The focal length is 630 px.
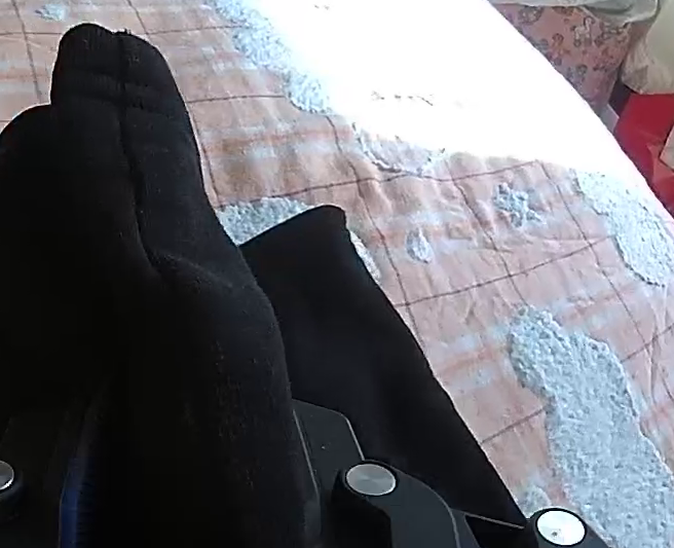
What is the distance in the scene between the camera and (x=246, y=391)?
9.0 cm

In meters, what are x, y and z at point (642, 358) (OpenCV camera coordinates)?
(0.187, 0.053, 0.349)

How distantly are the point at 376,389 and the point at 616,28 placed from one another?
1300 millimetres

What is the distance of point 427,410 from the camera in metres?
0.239

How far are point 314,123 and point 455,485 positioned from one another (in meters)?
0.221

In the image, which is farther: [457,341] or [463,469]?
[457,341]

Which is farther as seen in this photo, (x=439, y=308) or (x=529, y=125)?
(x=529, y=125)

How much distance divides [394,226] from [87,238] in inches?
9.30

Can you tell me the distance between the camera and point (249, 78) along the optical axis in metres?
0.367

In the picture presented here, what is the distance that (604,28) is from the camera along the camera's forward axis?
1238 millimetres

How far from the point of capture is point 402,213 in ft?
1.126

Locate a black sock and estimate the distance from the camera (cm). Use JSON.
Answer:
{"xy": [115, 210], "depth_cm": 11.3}

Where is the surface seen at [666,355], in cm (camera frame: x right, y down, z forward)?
(21.0, 5.4, 35.9)

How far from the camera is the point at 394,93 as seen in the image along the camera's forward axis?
0.416 metres

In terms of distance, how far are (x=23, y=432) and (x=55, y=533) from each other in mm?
22

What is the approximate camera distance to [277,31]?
413mm

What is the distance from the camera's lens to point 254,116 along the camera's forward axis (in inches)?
13.62

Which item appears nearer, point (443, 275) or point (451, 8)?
point (443, 275)
